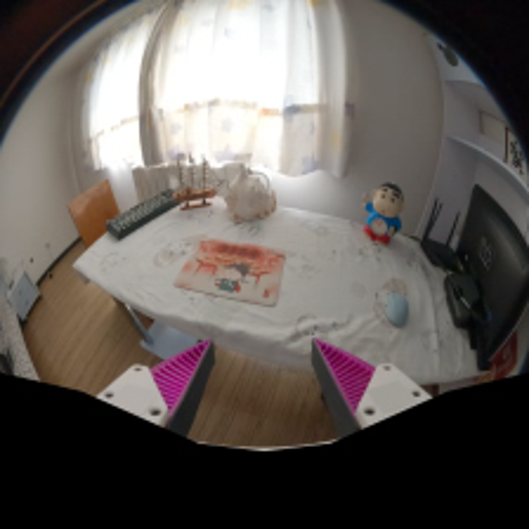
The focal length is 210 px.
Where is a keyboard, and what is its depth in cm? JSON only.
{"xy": [142, 213], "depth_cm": 68.0}
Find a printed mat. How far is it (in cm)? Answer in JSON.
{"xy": [232, 275], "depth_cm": 52.4}
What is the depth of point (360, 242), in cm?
66.5
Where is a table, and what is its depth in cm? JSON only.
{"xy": [142, 289], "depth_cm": 46.5}
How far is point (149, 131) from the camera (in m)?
0.77
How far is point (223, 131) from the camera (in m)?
0.82
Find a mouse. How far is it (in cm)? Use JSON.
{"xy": [393, 303], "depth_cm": 44.5}
